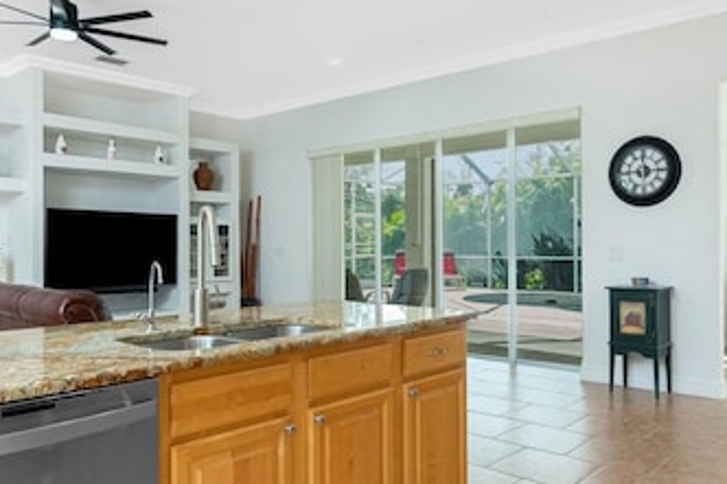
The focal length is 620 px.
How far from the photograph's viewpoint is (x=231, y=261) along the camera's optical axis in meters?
7.44

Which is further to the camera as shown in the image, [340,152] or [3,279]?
[340,152]

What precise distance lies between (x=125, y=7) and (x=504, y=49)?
3117 millimetres

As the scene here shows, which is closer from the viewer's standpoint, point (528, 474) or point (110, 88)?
point (528, 474)

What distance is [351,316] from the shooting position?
249 centimetres

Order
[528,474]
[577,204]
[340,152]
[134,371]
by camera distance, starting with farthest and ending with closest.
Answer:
[340,152], [577,204], [528,474], [134,371]

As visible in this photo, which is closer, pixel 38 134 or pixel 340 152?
pixel 38 134

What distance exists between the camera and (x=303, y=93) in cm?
727

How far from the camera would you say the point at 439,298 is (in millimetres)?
6492

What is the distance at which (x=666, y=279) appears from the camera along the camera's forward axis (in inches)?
185

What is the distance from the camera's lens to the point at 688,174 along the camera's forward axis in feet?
15.0

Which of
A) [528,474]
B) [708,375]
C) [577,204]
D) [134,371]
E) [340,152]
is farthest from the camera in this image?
[340,152]

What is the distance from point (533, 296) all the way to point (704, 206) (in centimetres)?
173

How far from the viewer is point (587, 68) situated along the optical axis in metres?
5.08

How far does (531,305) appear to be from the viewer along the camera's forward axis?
19.0 ft

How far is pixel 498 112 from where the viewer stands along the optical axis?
568cm

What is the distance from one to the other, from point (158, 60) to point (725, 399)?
5480 mm

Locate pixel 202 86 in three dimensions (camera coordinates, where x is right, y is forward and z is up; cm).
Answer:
(-174, 679, 168)

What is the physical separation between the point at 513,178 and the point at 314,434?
14.2 feet

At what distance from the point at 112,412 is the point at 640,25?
15.5 ft

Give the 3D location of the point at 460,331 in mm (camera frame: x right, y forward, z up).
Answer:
(406, 2553, -372)

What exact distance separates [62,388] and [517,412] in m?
3.46

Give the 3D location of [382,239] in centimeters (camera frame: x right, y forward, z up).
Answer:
(22, 698, 2)
